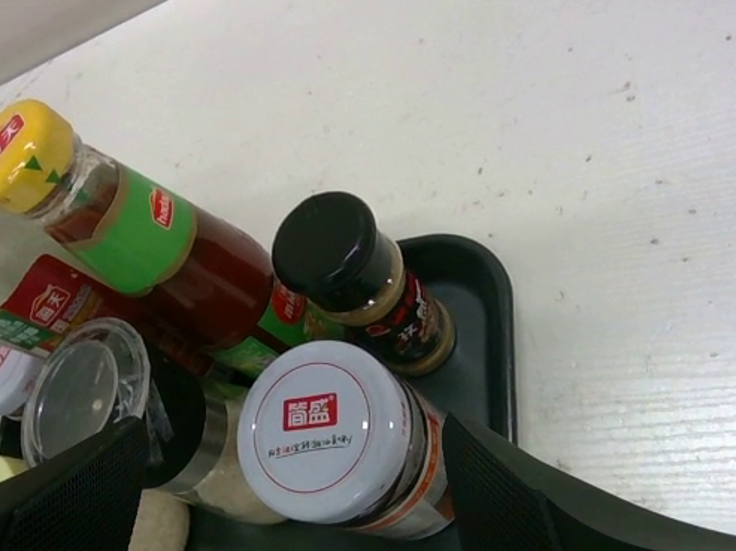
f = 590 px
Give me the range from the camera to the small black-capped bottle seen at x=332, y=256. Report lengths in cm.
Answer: 20.5cm
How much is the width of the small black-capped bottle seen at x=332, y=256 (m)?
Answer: 0.036m
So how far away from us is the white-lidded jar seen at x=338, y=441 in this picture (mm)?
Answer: 189mm
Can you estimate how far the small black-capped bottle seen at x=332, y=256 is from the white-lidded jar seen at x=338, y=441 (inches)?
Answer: 2.5in
